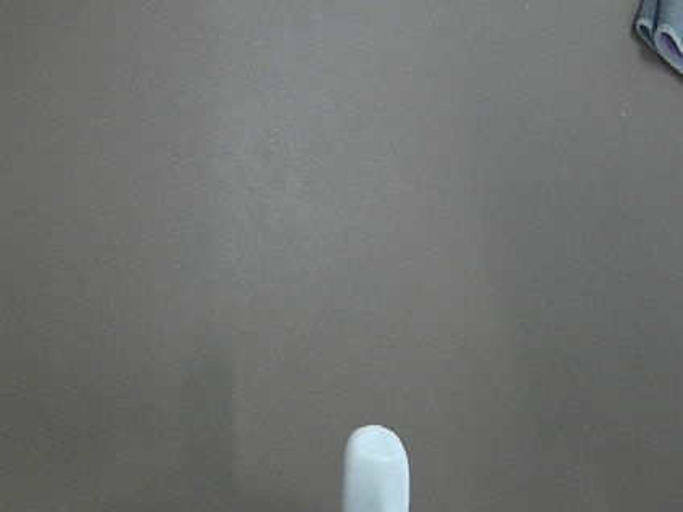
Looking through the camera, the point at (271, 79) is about 13 inches away.
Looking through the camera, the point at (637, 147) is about 16 inches away.
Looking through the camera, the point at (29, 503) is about 9 inches away.
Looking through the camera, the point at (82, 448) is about 9 inches away.
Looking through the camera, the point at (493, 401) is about 12 inches away.
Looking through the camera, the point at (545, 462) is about 12 inches away.
